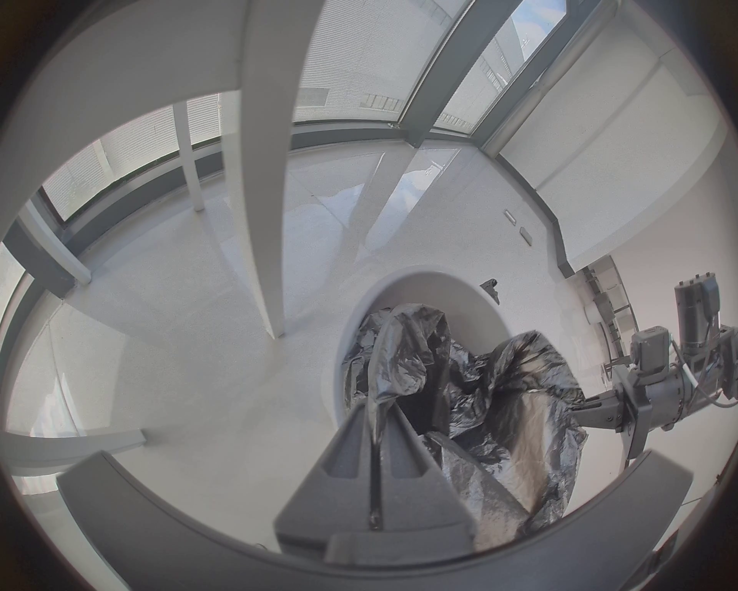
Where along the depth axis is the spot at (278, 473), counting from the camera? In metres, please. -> Looks like 0.246m.
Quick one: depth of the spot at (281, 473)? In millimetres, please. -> Roughly 248mm from the viewpoint.
